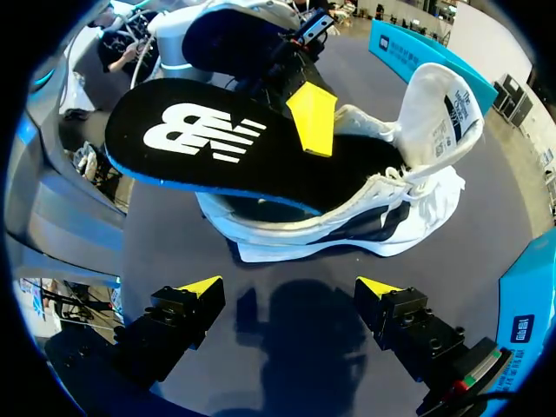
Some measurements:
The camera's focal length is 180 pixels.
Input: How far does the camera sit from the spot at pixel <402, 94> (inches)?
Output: 11.6 in
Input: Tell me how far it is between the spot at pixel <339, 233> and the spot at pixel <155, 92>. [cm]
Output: 14.0 cm
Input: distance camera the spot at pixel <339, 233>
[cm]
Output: 13.0 cm
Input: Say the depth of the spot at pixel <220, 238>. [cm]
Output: 20.5 cm
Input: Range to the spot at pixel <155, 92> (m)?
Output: 0.049 m
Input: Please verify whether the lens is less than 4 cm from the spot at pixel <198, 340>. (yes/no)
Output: no
